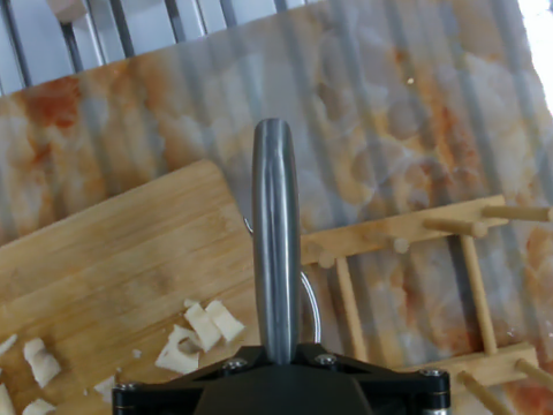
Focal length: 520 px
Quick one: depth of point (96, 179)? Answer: 396mm.
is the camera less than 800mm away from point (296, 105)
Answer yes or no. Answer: Yes.
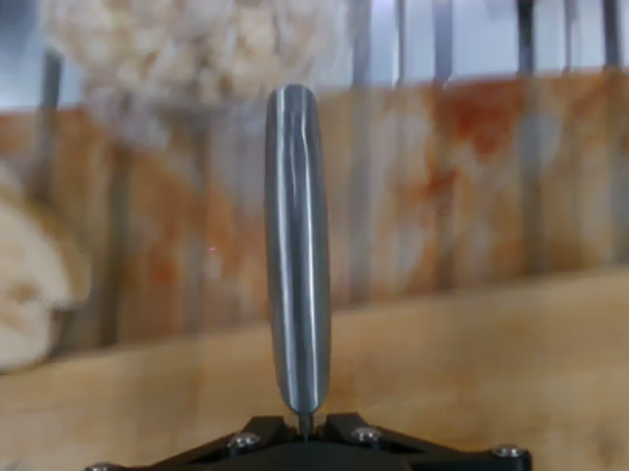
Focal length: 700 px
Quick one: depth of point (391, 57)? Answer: 351mm.
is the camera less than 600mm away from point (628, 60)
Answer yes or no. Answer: Yes.
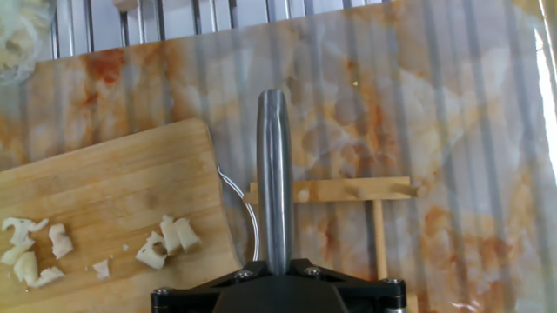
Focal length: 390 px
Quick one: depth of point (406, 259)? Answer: 393mm.
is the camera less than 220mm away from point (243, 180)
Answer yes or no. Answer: No.
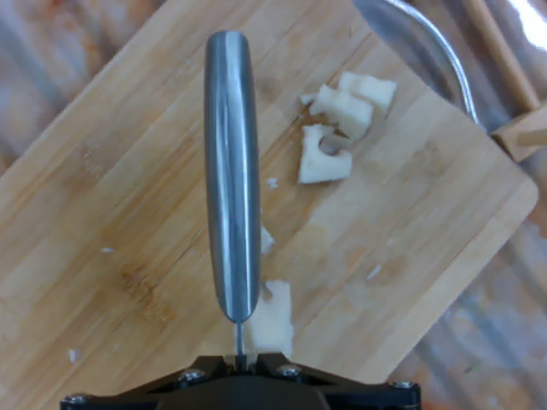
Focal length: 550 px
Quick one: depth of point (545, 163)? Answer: 360mm.
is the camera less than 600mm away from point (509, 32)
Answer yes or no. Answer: Yes.
